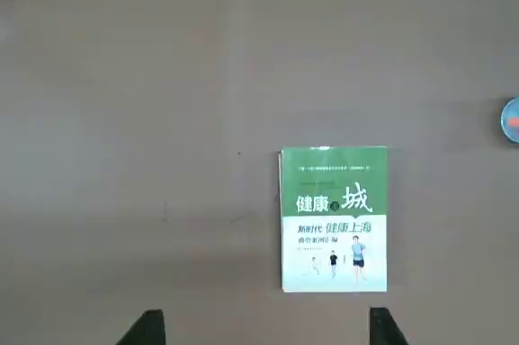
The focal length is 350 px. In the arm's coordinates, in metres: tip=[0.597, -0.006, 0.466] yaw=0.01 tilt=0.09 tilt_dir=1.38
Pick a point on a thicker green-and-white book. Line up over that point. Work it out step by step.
Thicker green-and-white book: at (333, 218)
Spot straight below the gripper: (280, 215)
Error right in the image ~ 0.087 m
Error up in the image ~ -0.006 m
Image right, in the arm's axes = (cos(yaw), sin(yaw)) = (cos(0.01), sin(0.01)) = (1.000, 0.010)
Image up, in the arm's axes = (-sin(yaw), cos(yaw)) = (-0.010, 1.000)
Move = error right * image right + error up * image up = 0.087 * (1.000, 0.010) + (-0.006) * (-0.010, 1.000) = (0.087, -0.005) m
Goal = tip + move = (0.597, -0.006) + (0.087, -0.005) = (0.684, -0.011) m
Distance to move = sqrt(0.087**2 + (-0.005)**2) = 0.087 m
Lined up before moving (within 0.02 m)? 0.087 >= 0.02, so no
